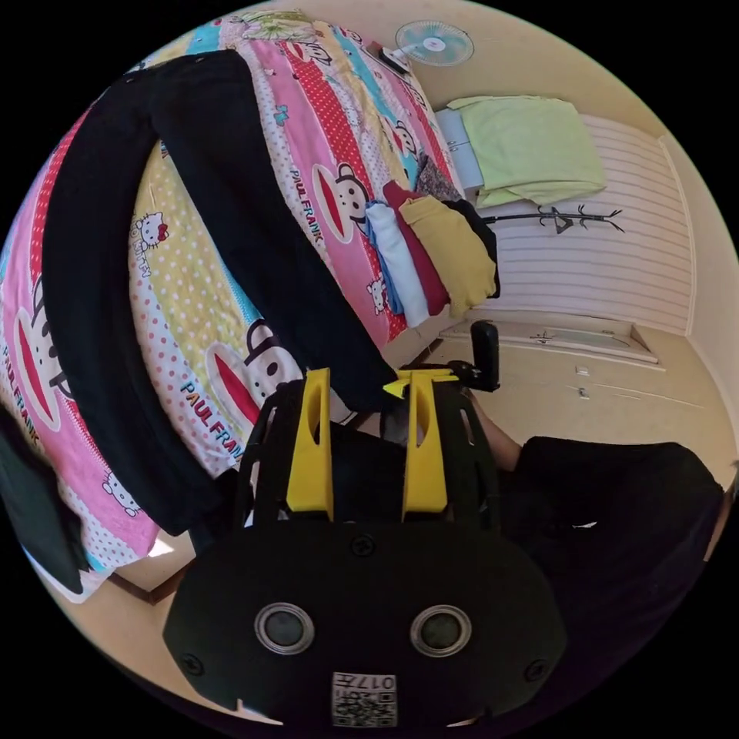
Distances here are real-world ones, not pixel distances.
Straight-line distance, the spot at pixel (259, 402) to the spot at pixel (246, 289)? A rough figure will do. Say it as you would aloud. eighteen centimetres
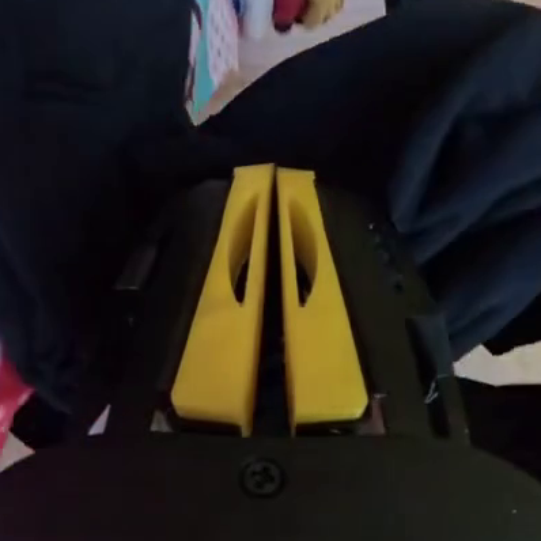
Straight-line distance, the spot at pixel (131, 388) to the spot at pixel (326, 407)? A rough figure will do. Say it as you would aloud. four centimetres
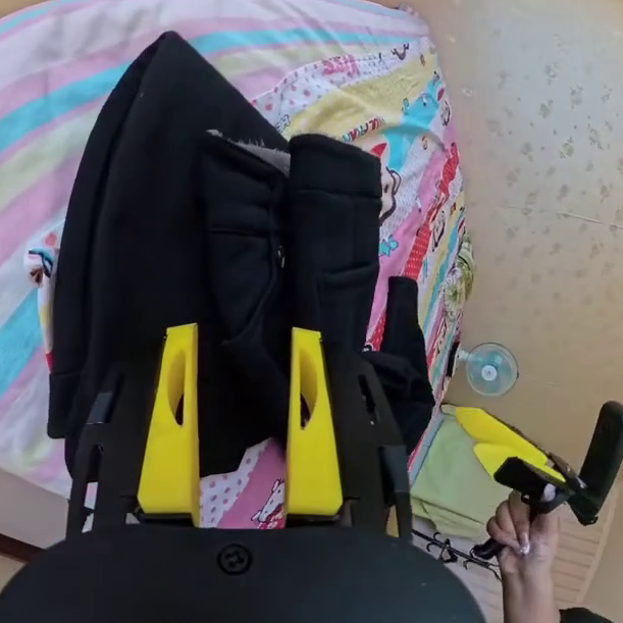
Straight-line distance, the spot at pixel (310, 591) to the spot at pixel (259, 561)? A rough figure will do. Say it as you would aloud. one centimetre
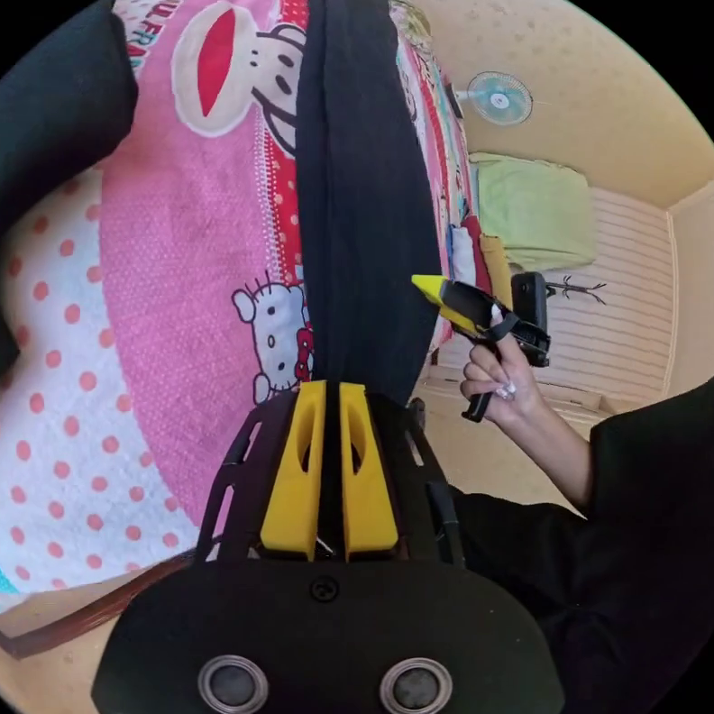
Straight-line distance, the spot at pixel (480, 378) to the spot at pixel (318, 600)? A rough figure will do. Say it as you would aloud. twenty-nine centimetres
